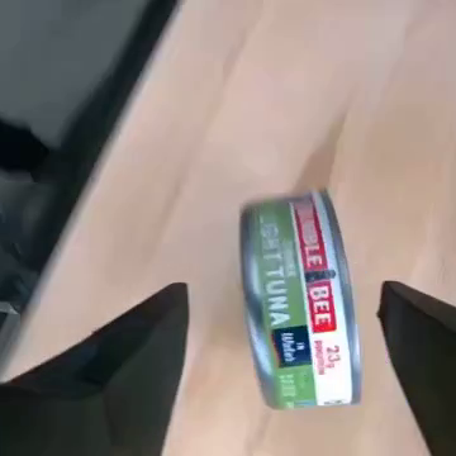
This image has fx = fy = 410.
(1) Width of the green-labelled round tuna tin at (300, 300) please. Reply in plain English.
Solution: Just about 1.3 inches.
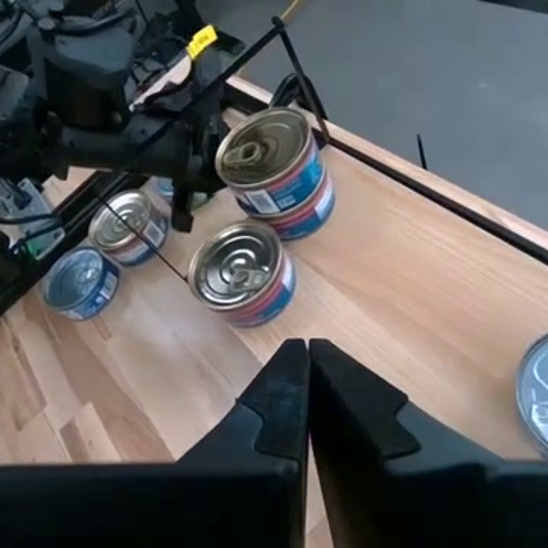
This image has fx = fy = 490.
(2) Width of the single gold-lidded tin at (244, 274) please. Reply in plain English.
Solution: Just about 3.1 inches.
